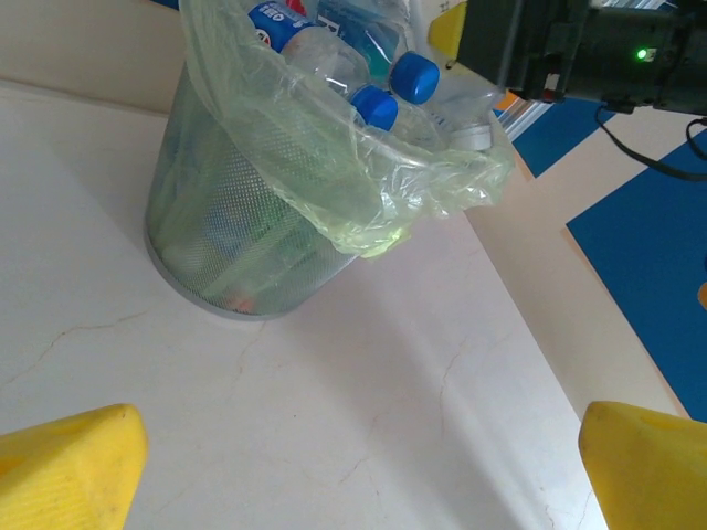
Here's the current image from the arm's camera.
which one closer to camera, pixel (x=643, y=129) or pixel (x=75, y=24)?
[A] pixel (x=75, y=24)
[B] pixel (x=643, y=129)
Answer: A
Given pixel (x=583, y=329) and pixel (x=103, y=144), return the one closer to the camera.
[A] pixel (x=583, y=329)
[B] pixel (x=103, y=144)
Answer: B
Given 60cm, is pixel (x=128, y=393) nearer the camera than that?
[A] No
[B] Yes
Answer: B
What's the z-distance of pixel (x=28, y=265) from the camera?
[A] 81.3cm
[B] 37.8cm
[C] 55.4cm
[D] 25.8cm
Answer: B
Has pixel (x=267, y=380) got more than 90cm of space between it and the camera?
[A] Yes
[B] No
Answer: B
